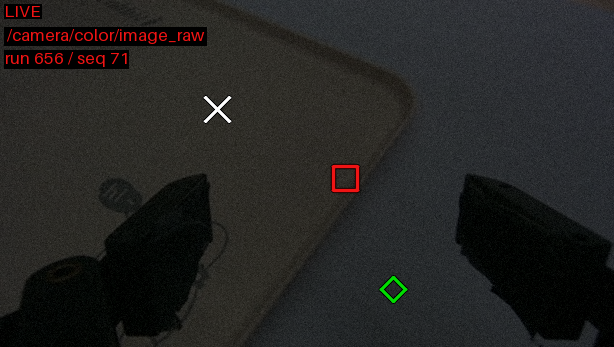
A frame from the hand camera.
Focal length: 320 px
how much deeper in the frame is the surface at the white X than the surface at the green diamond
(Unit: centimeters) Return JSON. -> {"value_cm": 7.0}
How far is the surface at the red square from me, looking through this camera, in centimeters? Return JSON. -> {"value_cm": 19.4}
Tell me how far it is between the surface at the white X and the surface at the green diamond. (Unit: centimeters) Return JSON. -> {"value_cm": 16.6}
